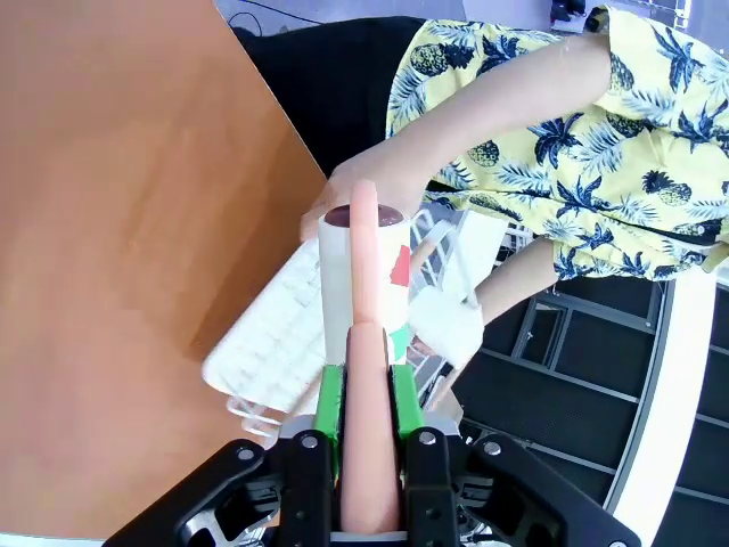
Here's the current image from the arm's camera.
Prompt: From this vantage point, how far off is pixel <684, 318>? In metres, please. Return JSON.
Response: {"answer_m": 4.00}

Prompt: What's the depth of pixel <226, 327> in this frame? In metres, please. Return JSON.
Response: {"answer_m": 0.50}

Prompt: How far into the scene is pixel <599, 324>, counting from the camera? In metres, please. Return JSON.
Response: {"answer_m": 4.59}

